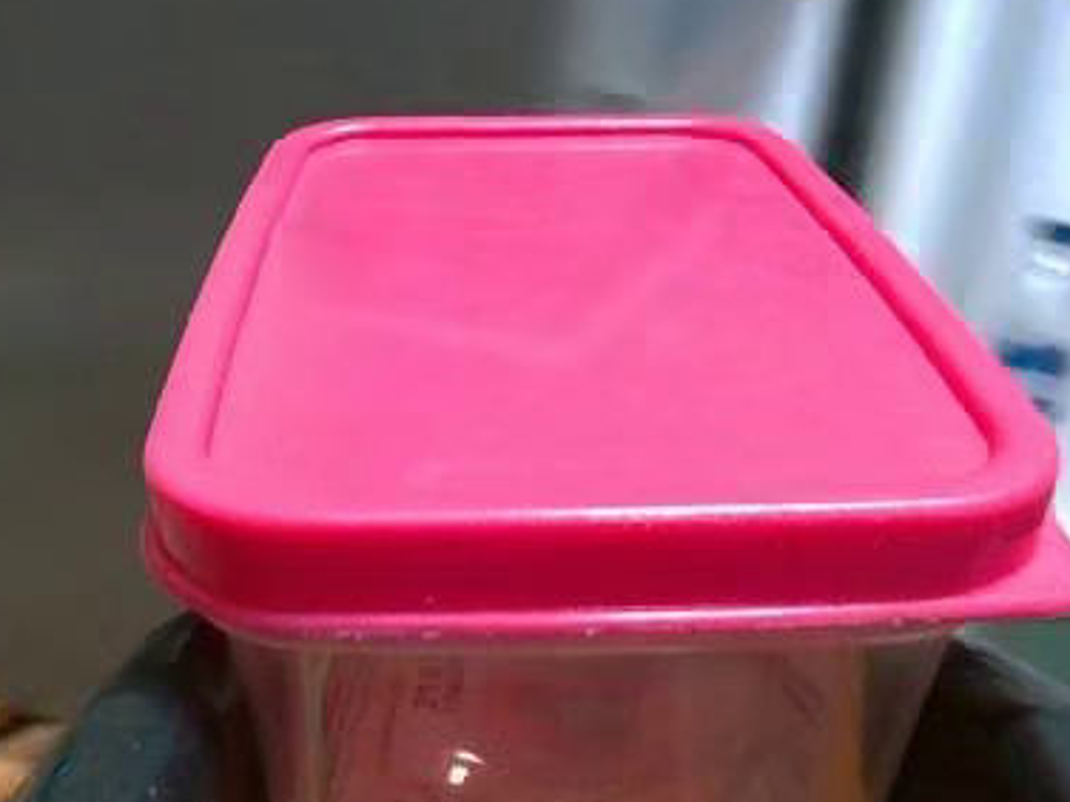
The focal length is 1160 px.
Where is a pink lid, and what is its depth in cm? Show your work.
Pixel: (525, 376)
Opposite edges: (170, 381), (1007, 373)
Size in pixels = √((1007 − 170)² + (381 − 373)²) = 837 px
Real size ≈ 6.1 cm
Depth = focal length × real size ÷ size in pixels = 1160 × 6.1 ÷ 837 = 8.5 cm
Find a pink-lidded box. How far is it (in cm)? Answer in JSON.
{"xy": [587, 479], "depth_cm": 7.4}
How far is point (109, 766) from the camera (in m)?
0.070
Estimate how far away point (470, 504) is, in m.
0.071
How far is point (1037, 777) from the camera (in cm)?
7.1
